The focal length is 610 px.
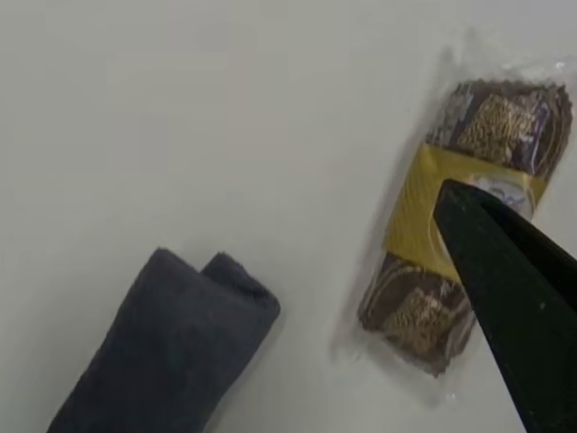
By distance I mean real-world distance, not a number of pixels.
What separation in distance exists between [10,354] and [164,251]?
12.9cm

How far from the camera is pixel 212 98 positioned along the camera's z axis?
281 millimetres

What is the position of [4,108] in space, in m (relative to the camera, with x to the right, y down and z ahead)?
(-0.153, -0.059, 0.309)

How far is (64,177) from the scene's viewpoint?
300mm

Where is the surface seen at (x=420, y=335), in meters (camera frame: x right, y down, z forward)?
(0.047, 0.044, 0.240)

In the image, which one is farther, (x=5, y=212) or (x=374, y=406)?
(x=5, y=212)

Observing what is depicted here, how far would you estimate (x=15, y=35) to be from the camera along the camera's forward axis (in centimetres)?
30.7

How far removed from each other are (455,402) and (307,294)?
0.072 meters

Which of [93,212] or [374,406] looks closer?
[374,406]

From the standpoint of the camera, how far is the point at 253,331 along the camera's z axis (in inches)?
10.16

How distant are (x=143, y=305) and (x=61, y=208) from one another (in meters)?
0.085

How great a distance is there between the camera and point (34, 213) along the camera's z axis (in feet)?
0.998

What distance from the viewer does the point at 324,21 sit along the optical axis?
0.270m

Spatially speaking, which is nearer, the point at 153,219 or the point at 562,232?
the point at 562,232

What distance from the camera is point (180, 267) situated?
0.247 m

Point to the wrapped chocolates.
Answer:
(420, 215)

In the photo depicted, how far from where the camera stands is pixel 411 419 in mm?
267

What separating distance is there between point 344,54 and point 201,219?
0.313 ft
